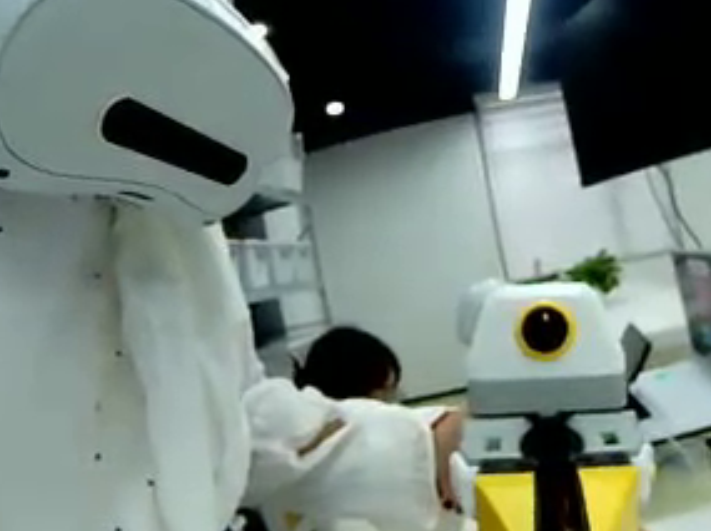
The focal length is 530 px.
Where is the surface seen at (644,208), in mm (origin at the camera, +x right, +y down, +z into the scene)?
(2511, -549, 4153)

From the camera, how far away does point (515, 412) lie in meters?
0.240

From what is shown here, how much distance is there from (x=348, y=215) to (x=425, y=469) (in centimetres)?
458.4

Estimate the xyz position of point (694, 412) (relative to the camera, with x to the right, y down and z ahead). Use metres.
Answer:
(0.517, 0.232, 0.677)

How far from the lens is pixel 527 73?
14.224ft

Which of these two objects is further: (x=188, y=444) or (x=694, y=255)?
(x=694, y=255)

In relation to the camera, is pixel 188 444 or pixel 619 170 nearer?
pixel 188 444

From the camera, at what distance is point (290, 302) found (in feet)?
10.433

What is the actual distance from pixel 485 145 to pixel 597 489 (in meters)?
4.694

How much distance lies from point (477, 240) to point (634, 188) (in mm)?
1500

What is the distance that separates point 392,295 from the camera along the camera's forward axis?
15.564 feet

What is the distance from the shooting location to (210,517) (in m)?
0.215

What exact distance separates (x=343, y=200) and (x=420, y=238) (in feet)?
2.670

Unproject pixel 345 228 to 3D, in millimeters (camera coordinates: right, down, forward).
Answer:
(-99, -338, 4888)

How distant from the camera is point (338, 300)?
4.874m

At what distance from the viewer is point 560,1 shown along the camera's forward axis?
3.177m

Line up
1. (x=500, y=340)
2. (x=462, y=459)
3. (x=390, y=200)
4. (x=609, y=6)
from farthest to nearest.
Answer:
(x=390, y=200), (x=609, y=6), (x=500, y=340), (x=462, y=459)

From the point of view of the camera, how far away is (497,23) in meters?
3.482

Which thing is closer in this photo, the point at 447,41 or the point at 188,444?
the point at 188,444

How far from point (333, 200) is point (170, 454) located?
4.775m

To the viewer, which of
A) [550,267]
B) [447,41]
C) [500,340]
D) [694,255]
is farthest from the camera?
[550,267]

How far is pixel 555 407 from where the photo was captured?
0.233 m

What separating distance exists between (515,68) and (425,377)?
8.980 feet
